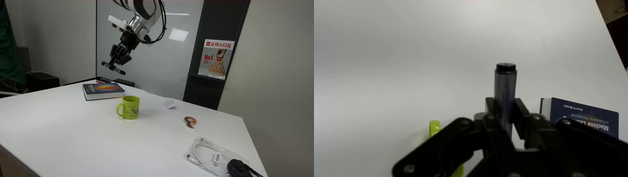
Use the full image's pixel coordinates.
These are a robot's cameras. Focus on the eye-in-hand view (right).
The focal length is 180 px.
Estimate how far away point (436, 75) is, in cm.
40.1
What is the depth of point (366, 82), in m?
0.361
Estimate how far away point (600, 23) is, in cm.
56.1
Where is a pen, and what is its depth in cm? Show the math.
Position in the image: (506, 84)
Edge pixels: (494, 99), (514, 101)
Span in the image = √((514 − 494)² + (101 − 99)²) = 20 px
Actual span ≈ 1.7 cm
Depth = focal length × actual span ÷ span in the image = 180 × 1.7 ÷ 20 = 15.3 cm
